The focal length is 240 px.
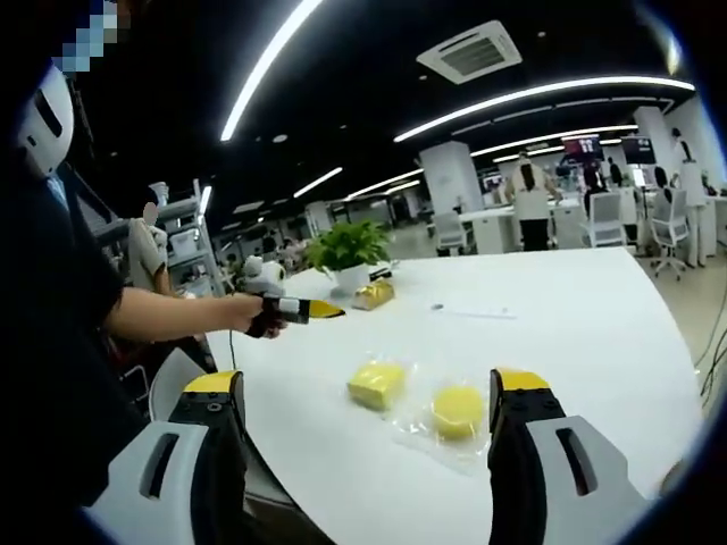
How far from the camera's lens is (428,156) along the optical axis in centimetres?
507.4

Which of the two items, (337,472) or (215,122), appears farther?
(215,122)

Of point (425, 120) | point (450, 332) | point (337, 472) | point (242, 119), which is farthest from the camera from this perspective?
point (425, 120)

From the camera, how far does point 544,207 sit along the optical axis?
1952 mm

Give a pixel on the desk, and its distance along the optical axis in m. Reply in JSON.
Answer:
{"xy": [568, 329], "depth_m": 0.349}

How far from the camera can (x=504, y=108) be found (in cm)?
326.7

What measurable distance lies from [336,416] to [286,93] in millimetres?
3059

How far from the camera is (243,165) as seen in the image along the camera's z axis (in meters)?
3.557

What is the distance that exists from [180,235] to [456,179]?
5.196 meters

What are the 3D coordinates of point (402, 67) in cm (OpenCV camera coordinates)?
(43.0, -233.4, 203.1)

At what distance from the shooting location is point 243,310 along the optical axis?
36.9cm

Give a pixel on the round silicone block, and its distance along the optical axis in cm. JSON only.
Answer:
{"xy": [457, 410], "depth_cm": 25.8}

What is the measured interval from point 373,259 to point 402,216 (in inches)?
181.51

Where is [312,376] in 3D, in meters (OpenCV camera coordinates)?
(-0.119, 0.243, 0.497)

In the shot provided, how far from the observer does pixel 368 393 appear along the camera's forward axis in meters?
0.361

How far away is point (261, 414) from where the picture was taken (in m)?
0.381

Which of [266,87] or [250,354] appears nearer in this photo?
[250,354]

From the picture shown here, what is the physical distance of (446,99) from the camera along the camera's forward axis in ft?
9.368

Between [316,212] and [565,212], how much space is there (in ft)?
15.467
